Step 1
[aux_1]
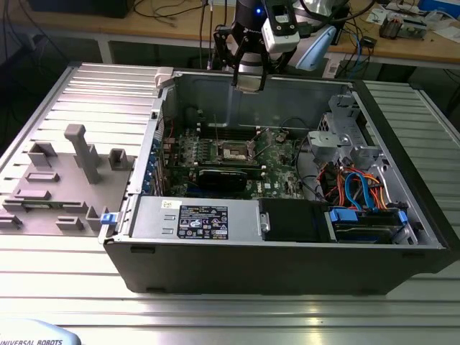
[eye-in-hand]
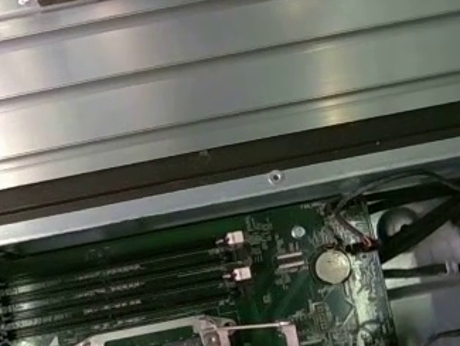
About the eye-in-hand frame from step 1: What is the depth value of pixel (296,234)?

33.9cm.

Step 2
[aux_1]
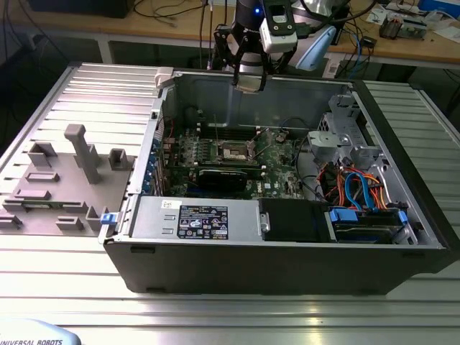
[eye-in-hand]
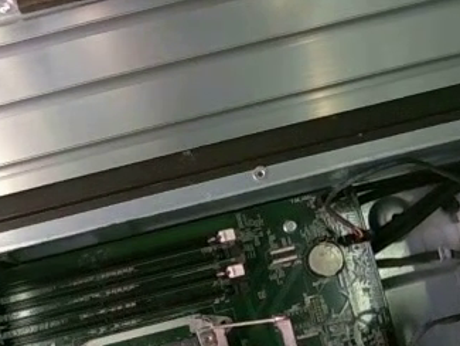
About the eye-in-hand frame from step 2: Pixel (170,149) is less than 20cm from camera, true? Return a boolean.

False

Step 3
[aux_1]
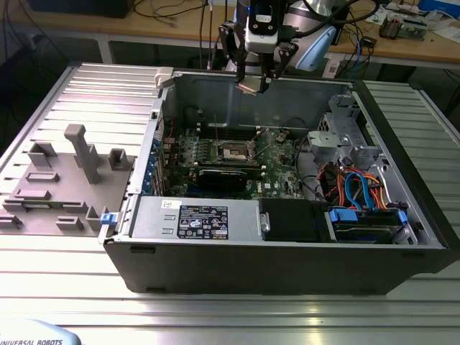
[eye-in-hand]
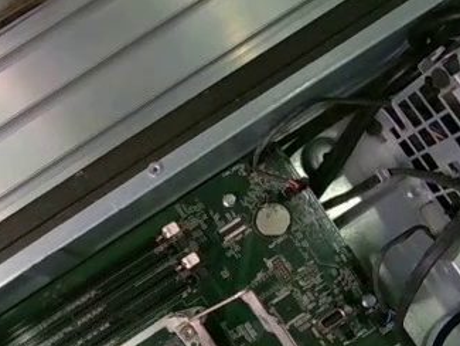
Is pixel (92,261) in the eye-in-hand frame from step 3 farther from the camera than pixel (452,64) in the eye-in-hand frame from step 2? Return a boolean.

False

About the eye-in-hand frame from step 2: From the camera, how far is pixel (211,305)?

32.6cm.

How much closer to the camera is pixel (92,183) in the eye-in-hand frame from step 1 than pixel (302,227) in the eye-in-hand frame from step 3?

15.8cm.

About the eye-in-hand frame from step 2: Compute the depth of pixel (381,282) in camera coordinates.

34.1cm.

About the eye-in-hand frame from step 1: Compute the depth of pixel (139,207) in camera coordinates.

18.4cm.

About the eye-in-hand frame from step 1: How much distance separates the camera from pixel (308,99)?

37.0cm.

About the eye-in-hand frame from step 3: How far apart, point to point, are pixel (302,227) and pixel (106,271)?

11.9cm.

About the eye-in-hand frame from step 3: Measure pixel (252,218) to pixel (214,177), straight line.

3.4cm.

